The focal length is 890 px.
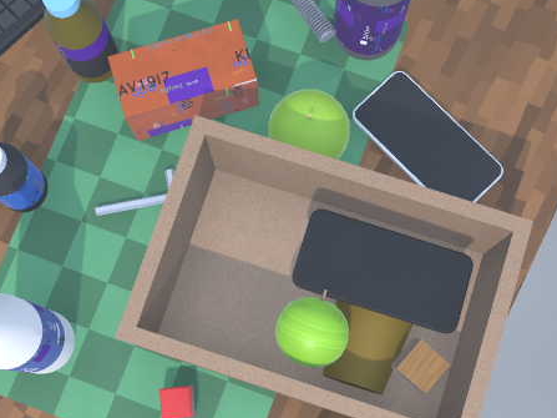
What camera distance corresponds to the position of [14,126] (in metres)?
0.89

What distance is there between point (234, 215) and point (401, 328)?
201mm

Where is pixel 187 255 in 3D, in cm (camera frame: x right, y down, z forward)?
(-8.8, 4.5, 86.1)

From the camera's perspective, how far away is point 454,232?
0.81 m

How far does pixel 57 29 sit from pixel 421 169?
1.196 feet

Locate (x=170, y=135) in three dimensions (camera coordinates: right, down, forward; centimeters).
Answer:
(-10.8, -7.3, 88.9)

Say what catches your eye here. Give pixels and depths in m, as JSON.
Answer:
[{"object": "bottle", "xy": [6, 333], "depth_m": 0.680}, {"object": "block", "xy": [177, 402], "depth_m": 0.807}]

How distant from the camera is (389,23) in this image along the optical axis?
2.695 feet

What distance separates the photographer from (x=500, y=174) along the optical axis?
2.853ft

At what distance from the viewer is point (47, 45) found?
0.91 meters

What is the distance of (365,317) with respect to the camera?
773 mm

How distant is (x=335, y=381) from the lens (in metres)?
0.83

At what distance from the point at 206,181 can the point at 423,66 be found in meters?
0.25

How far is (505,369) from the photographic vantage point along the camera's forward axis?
1537 mm
